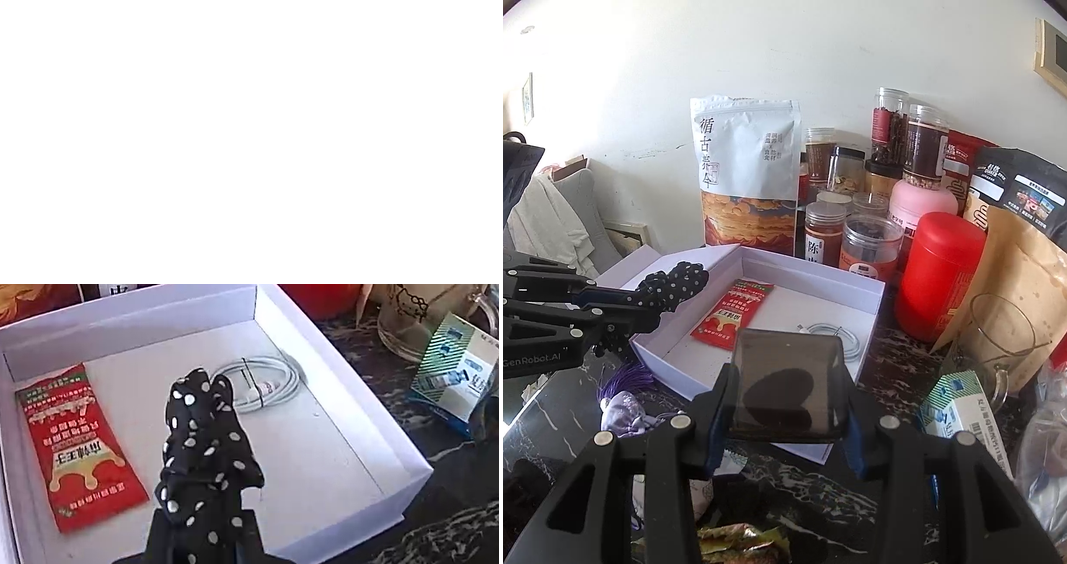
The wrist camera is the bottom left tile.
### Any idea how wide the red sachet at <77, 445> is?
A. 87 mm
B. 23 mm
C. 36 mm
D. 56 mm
D

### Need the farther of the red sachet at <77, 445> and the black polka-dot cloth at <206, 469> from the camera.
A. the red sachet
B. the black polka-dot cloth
A

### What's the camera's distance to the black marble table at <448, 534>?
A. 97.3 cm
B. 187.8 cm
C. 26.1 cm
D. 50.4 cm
C

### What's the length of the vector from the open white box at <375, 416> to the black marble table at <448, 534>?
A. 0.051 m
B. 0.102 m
B

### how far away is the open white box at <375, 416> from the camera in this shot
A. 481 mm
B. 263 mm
B

